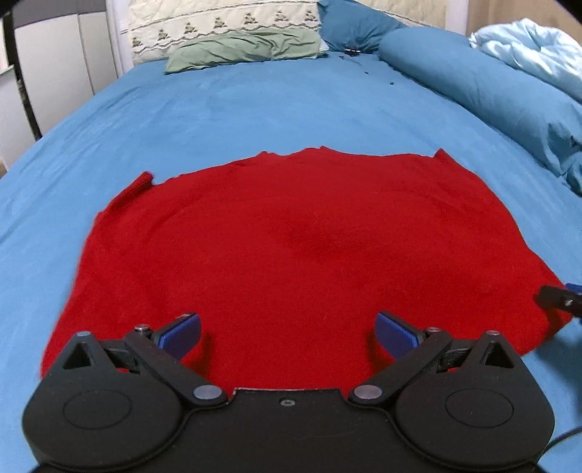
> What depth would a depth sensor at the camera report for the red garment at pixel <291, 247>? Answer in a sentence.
The red garment at pixel <291, 247> sits 0.215 m from the camera.
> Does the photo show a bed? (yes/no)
yes
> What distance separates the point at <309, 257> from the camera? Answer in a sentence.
The camera's distance to the point at <309, 257> comes out to 0.208 m.
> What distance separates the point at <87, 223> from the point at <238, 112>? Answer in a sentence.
A string stretched from the point at <87, 223> to the point at <238, 112> would measure 0.316 m.
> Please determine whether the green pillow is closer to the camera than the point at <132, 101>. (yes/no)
no
